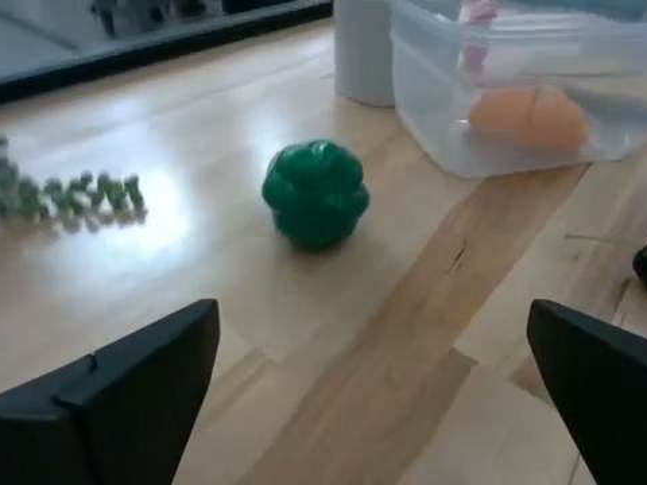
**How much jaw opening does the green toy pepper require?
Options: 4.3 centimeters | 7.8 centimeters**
4.3 centimeters

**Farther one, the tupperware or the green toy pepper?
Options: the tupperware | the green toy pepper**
the tupperware

